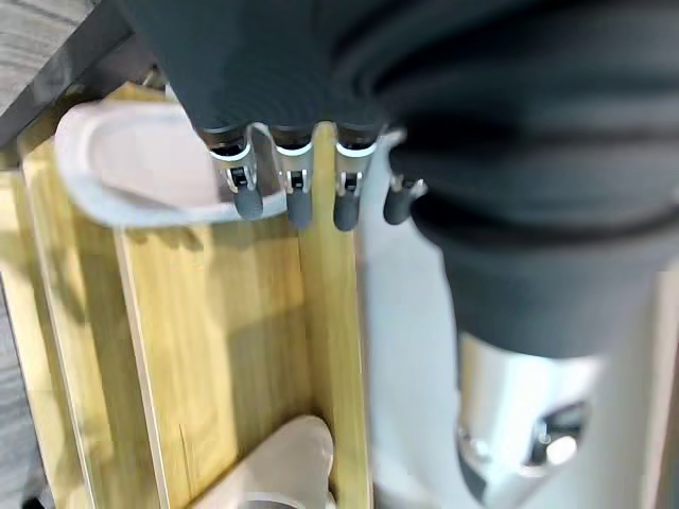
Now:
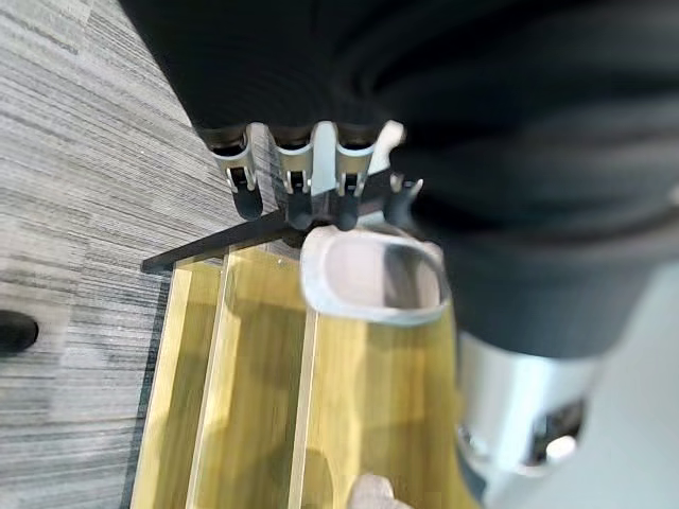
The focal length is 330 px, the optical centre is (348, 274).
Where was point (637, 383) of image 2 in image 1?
hidden
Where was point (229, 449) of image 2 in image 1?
[94, 374]
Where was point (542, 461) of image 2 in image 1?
on the gripper
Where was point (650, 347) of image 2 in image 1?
hidden
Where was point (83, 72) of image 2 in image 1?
out of view
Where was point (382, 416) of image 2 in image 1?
[252, 314]
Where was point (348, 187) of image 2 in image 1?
moved
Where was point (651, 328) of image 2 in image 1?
hidden
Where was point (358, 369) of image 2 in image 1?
[207, 276]
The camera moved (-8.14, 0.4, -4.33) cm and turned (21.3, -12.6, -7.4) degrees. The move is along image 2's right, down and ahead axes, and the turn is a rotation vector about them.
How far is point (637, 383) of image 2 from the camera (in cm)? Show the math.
Match in image 1: hidden, so can't triangulate
Depth ~ 32.0 cm
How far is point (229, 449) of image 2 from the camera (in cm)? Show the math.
Match in image 1: (94, 374)
Lens distortion: small
Corrected for the turn = (94, 374) rotated by (-21.3, 12.6, 7.4) degrees = (145, 471)
Shift in x = 145 - 229 = -84 px
Pixels from centre = 145 - 348 = -203 px
Depth = (focal length * move right - pixels from centre * move ahead) / shift = (330 * (-8.14) - (-203) * (-4.33)) / (-84) = (-2686.2 - 878.99) / (-84) = -3565.19 / (-84) = 42.4 cm
